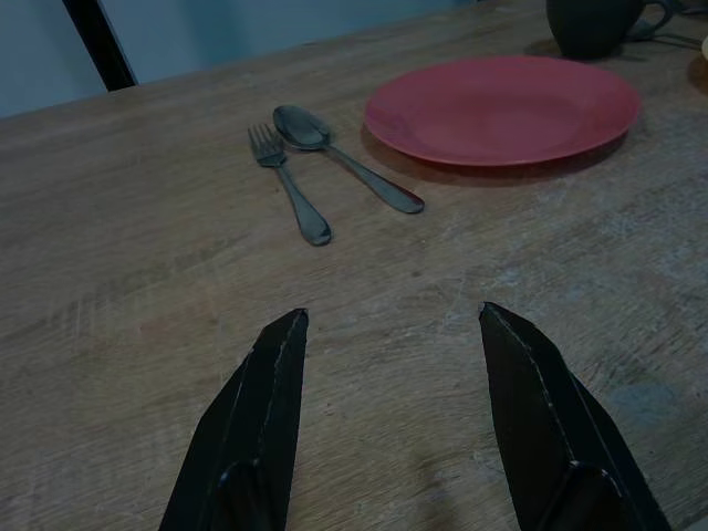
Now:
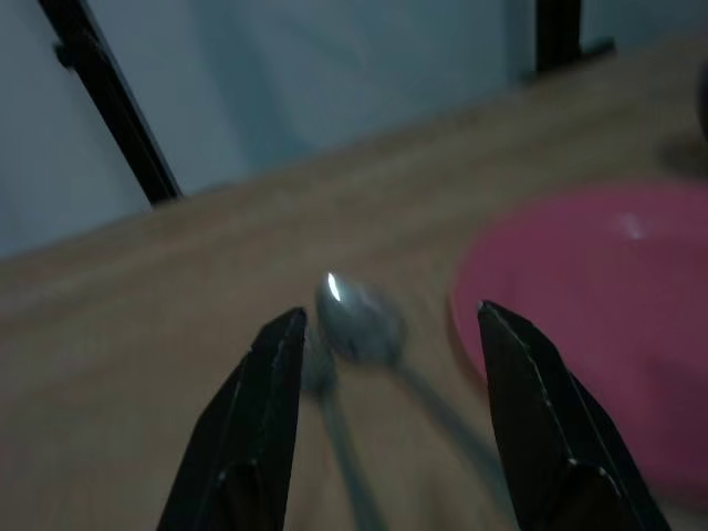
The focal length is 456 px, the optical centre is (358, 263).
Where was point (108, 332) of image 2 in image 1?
[108, 145]
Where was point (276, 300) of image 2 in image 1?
[241, 124]
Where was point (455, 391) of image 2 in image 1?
[362, 156]
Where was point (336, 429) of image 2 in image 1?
[284, 175]
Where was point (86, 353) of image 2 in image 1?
[92, 155]
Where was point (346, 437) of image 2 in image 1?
[291, 177]
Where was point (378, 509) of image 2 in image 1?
[309, 201]
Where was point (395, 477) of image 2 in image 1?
[320, 190]
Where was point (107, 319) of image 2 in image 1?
[105, 139]
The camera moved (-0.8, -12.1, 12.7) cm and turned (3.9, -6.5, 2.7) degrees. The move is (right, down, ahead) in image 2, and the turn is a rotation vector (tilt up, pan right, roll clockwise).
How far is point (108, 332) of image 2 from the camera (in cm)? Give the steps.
Same point in image 1: (108, 145)
Lens distortion: small
With the camera's turn undone = (108, 145) rotated by (-3.9, 6.5, -2.7) degrees = (170, 193)
Parallax in y = 193 - 332 = -139 px
Pixels from centre = 193 - 263 = -70 px
Depth = (focal length * move down - pixels from centre * move ahead) / parallax = (456 * (-12.1) - (-70) * 12.7) / (-139) = (-5517.6 - (-889)) / (-139) = -4628.6 / (-139) = 33.3 cm
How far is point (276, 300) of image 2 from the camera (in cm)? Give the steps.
Same point in image 1: (241, 124)
Lens distortion: small
With the camera's turn undone = (241, 124) rotated by (-3.9, 6.5, -2.7) degrees = (291, 164)
Parallax in y = 164 - 300 = -136 px
Pixels from centre = 164 - 263 = -99 px
Depth = (focal length * move down - pixels from centre * move ahead) / parallax = (456 * (-12.1) - (-99) * 12.7) / (-136) = (-5517.6 - (-1257.3)) / (-136) = -4260.3 / (-136) = 31.3 cm
